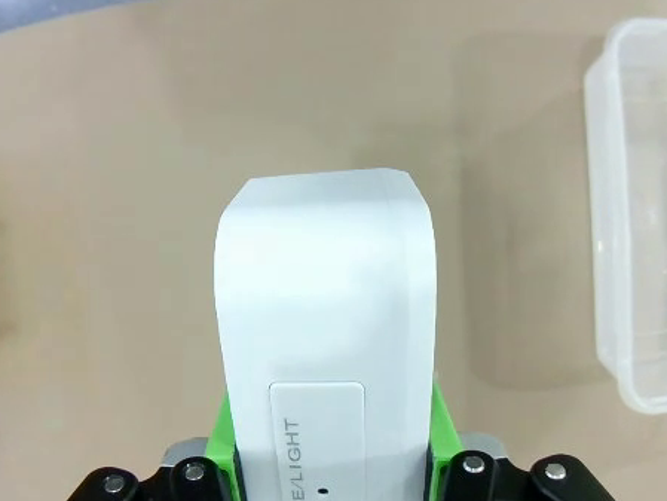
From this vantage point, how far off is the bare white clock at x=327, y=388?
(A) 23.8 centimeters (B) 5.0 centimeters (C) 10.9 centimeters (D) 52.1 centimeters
C
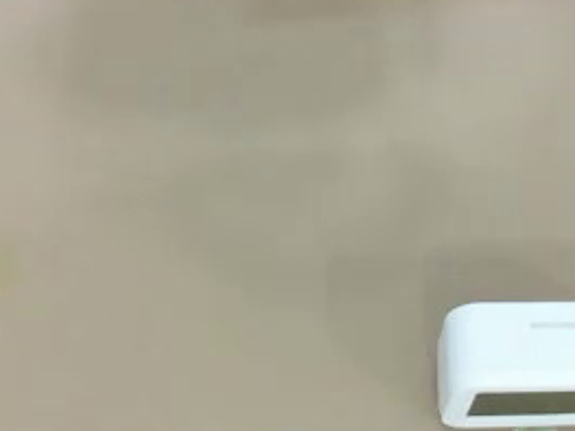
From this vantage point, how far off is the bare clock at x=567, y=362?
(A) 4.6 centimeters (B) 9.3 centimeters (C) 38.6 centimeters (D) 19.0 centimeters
C
